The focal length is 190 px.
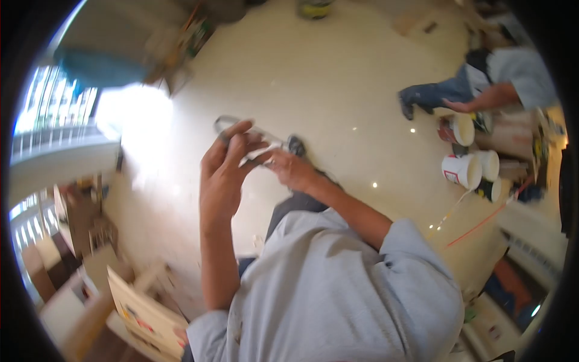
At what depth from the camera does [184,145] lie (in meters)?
1.323

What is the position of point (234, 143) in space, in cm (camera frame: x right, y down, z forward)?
(-8.1, -5.5, 25.8)

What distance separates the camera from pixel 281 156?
44.1 cm

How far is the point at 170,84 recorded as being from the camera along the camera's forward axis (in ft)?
3.715

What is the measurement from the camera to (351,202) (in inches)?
16.29

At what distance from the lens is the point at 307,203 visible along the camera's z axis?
0.636 m

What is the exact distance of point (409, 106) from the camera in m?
1.217

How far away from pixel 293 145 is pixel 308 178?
89.2 centimetres

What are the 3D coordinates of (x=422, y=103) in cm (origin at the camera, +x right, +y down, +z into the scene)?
(101.6, -61.7, 105.4)

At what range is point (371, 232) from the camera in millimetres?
404

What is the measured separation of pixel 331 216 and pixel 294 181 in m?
0.189

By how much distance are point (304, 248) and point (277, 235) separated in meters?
0.197

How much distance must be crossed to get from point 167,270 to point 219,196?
207.1 cm

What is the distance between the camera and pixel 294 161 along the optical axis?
43.4 centimetres

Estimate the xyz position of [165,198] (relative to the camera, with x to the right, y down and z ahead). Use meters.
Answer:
(-1.137, 0.147, 1.410)

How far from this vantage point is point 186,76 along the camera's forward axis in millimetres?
1130

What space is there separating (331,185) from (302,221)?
0.170m
